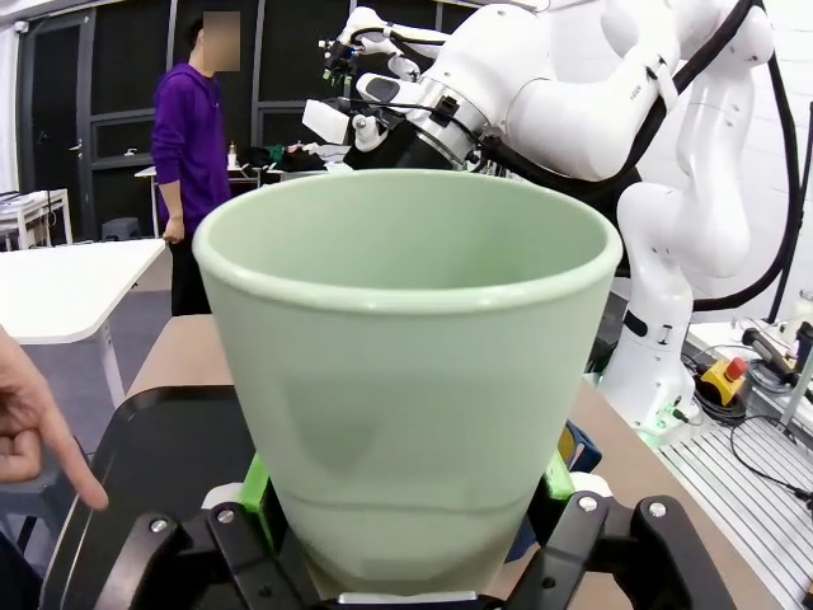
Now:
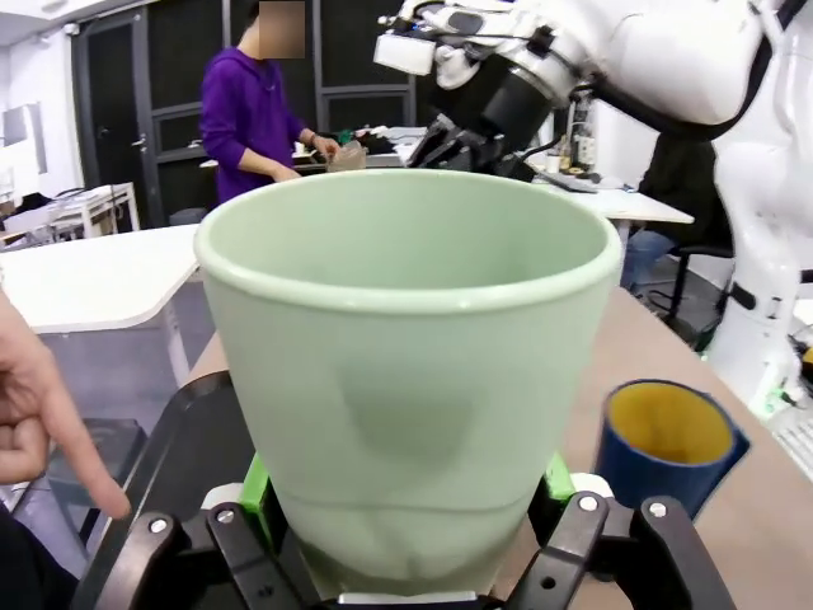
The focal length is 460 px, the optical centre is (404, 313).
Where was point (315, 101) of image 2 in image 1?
[251, 114]
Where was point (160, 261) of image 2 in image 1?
[98, 277]
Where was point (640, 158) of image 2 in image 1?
hidden
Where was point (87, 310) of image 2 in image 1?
[31, 323]
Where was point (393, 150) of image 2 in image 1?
[323, 167]
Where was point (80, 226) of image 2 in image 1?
[15, 232]
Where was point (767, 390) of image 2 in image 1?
[659, 408]
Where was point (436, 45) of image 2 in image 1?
[353, 113]
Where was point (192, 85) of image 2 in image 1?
[131, 93]
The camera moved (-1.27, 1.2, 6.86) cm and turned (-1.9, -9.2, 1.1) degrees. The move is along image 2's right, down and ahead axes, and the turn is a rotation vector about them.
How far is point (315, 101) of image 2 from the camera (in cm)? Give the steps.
Match in image 1: (251, 114)
Lens distortion: too large to triangulate
Depth ≈ 405.0 cm
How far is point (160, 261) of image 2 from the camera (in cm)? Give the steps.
Match in image 1: (98, 277)
Lens distortion: too large to triangulate
Depth ≈ 85.0 cm
